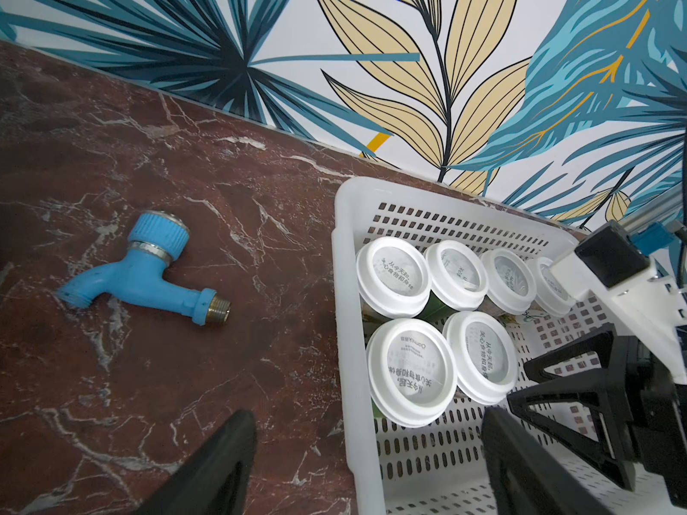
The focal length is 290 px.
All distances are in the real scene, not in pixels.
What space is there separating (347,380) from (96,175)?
0.30 meters

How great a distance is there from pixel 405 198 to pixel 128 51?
370 mm

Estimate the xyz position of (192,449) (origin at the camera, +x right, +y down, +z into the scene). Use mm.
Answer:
(-103, 125, 211)

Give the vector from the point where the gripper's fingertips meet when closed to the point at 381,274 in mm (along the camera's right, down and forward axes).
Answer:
(26, -36, 158)

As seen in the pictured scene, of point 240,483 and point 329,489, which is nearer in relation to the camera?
point 240,483

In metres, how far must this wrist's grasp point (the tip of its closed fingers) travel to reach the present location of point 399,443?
0.19

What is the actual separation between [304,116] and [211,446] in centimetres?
42.8

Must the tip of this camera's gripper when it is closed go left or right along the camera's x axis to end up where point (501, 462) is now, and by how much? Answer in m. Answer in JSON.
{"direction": "right", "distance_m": 0.037}

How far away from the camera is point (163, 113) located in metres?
0.35

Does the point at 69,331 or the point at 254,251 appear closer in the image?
the point at 69,331

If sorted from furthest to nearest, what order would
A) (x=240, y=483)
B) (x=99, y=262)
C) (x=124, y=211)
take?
(x=124, y=211) → (x=99, y=262) → (x=240, y=483)

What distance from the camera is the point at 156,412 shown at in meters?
0.21

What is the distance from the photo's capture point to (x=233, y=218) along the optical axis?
317 millimetres

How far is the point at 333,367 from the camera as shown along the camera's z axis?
0.893 ft

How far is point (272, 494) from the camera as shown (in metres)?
0.21

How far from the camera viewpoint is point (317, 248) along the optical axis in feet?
1.10

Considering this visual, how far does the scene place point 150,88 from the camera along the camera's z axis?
39.4 centimetres

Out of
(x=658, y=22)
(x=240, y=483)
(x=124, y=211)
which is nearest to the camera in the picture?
(x=240, y=483)

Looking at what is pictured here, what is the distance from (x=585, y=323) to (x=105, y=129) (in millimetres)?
576

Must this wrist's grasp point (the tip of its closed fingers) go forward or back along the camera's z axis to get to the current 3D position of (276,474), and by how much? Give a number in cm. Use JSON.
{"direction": "forward", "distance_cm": 12.3}

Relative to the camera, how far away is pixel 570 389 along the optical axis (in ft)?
0.60

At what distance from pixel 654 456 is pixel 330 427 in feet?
0.70

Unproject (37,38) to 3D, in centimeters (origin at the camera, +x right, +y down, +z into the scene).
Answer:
(-34.1, -23.0, 35.5)

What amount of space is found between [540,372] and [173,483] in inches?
11.52

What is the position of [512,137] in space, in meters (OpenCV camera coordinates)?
(0.291, -0.193, 0.472)

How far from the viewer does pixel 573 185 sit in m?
0.56

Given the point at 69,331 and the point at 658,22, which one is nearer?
the point at 69,331
